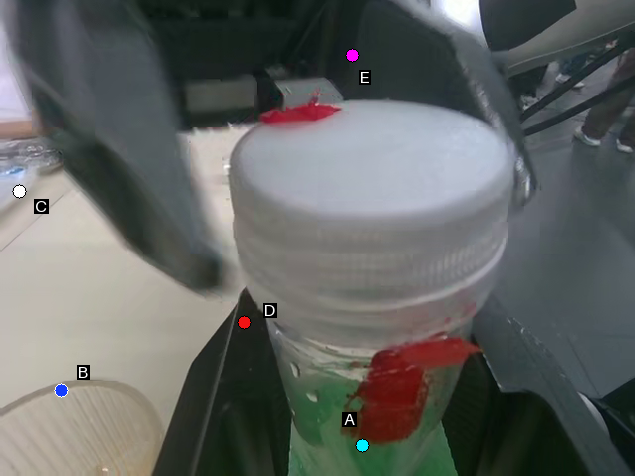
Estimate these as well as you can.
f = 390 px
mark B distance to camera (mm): 143
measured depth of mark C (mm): 401
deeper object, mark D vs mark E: mark E
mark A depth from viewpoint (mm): 63
